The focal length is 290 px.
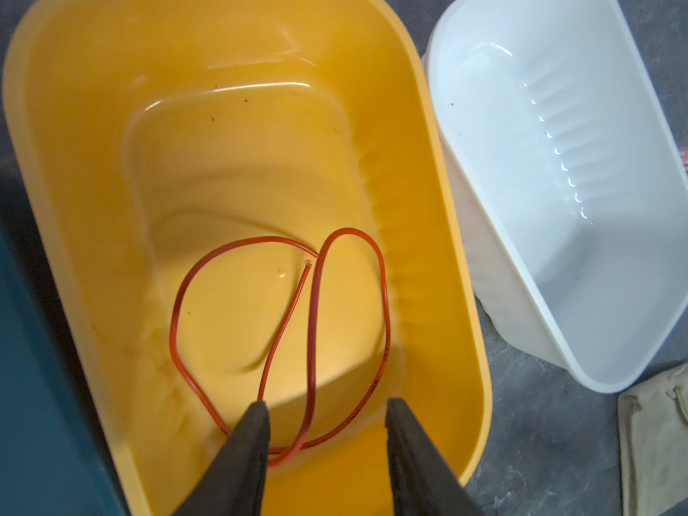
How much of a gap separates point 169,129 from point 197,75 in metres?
0.03

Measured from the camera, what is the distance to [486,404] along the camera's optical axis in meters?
0.16

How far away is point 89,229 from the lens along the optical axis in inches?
4.32

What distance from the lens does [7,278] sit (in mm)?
87

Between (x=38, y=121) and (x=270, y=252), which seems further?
(x=270, y=252)

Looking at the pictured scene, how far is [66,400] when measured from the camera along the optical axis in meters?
0.09

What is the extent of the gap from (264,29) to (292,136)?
0.05m

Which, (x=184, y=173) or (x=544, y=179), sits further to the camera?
(x=544, y=179)

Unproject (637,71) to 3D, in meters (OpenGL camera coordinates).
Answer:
(0.192, 0.115, -0.204)

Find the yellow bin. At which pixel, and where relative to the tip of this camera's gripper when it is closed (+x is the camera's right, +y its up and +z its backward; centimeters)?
(83, 179), offset (-10.2, 8.1, -1.9)

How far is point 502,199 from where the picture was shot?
9.71 inches

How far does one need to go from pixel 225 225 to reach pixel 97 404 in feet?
0.32

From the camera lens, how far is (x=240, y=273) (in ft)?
0.55

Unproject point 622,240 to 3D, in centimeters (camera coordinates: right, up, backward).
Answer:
(22.9, 1.4, -25.9)

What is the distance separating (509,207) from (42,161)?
287mm

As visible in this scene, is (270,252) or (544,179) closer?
(270,252)

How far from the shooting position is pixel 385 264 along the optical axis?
7.79 inches

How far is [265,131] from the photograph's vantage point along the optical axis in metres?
0.17
